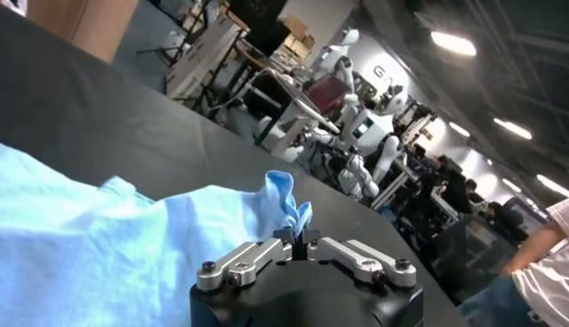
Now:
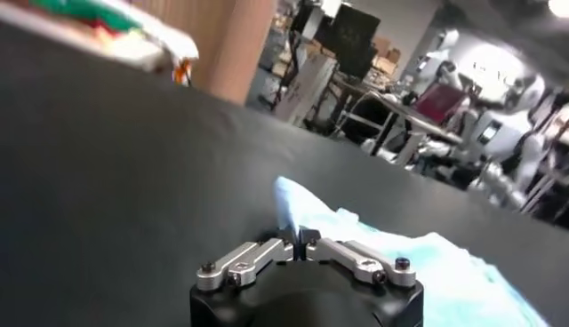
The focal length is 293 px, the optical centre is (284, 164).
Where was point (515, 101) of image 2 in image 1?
[385, 105]
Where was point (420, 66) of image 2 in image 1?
[323, 56]
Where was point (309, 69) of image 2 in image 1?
[215, 31]
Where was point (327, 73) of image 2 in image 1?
[231, 39]
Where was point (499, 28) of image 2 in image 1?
[396, 42]
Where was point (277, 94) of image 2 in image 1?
[179, 50]
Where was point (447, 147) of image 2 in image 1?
[330, 136]
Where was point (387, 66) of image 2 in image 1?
[301, 50]
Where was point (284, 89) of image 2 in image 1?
[187, 46]
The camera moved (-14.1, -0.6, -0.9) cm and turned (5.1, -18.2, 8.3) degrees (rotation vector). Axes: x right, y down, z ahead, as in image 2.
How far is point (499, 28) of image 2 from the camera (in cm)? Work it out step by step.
In image 1: (396, 42)
Lens distortion: small
Corrected for the turn = (396, 42) rotated by (-5.1, 18.2, -8.3) degrees = (493, 28)
Shift in x = 493 - 499 = -6 px, too small to triangulate
Depth by eye: about 537.1 cm
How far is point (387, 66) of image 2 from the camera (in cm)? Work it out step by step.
In image 1: (301, 50)
Lens distortion: small
Corrected for the turn = (301, 50) rotated by (-5.1, 18.2, -8.3) degrees = (381, 65)
Shift in x = 381 - 387 = -6 px, too small to triangulate
Depth by eye: about 644.4 cm
